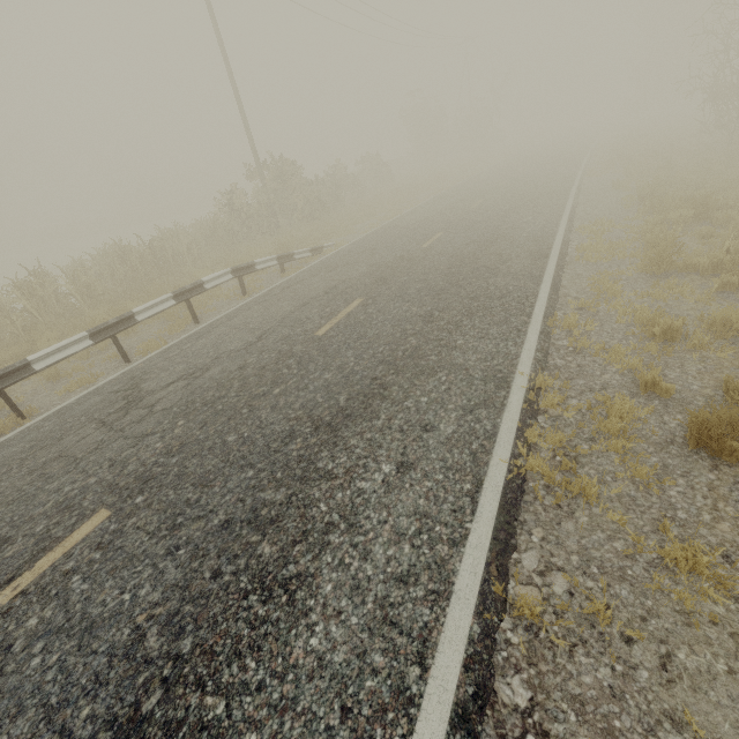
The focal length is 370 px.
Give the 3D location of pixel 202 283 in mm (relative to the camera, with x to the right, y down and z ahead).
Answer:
(-4191, -2161, 9281)

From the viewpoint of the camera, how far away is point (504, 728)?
2.19 meters

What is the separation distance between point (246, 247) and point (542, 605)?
1497cm

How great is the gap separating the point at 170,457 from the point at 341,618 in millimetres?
2958

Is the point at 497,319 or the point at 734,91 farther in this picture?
the point at 734,91

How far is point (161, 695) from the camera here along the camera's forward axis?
2428mm

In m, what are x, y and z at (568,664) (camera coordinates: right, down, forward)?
(1.29, 1.92, 2.40)

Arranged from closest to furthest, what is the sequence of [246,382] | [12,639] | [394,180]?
[12,639]
[246,382]
[394,180]

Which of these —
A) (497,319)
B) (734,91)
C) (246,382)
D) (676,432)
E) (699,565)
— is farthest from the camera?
(734,91)

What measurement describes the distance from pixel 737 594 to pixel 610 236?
9.75 metres

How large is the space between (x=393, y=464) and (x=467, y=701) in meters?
1.94

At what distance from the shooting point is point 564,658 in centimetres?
243

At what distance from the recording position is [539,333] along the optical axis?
5848 mm

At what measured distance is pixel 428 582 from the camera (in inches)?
111

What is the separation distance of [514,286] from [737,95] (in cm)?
1884

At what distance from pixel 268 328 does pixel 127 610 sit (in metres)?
5.47

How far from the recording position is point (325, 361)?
234 inches

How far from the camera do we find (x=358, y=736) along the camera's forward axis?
2.14 meters

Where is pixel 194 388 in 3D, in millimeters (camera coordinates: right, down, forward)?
(-2818, 307, 5953)

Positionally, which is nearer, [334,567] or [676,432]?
[334,567]

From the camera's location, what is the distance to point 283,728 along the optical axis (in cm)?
221

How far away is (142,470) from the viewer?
14.4ft
